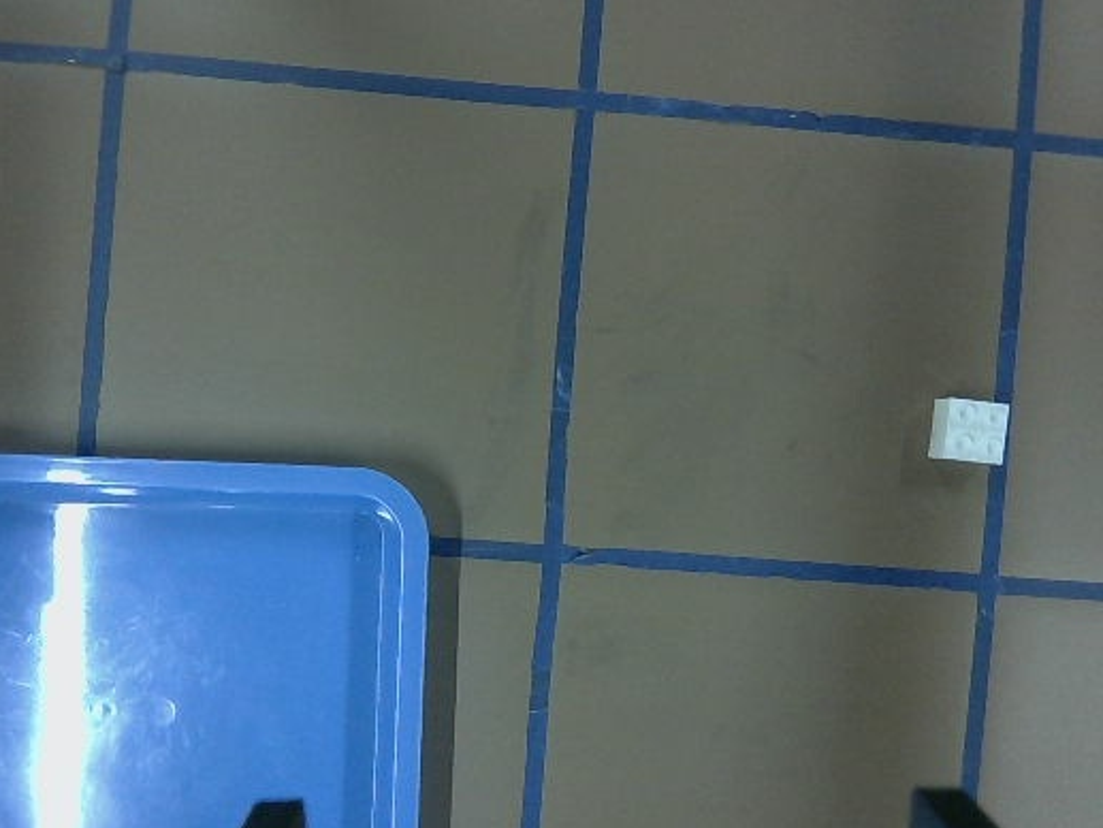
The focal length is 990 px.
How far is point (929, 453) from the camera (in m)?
0.531
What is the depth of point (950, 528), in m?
0.534
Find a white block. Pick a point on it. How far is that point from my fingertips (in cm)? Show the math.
Where the fingertips would meet: at (602, 816), depth ≈ 16.0 cm
White block: at (967, 427), depth ≈ 52.4 cm
Ahead = object depth − fingertip depth = 52.4 − 16.0 = 36.4 cm
Right of the fingertips ≈ 21.9 cm
Down from the fingertips ≈ -7.4 cm
Total distance = √(ahead² + right² + down²) = √(36.4² + 21.9² + (-7.4)²) = 43.1 cm
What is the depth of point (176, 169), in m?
0.510
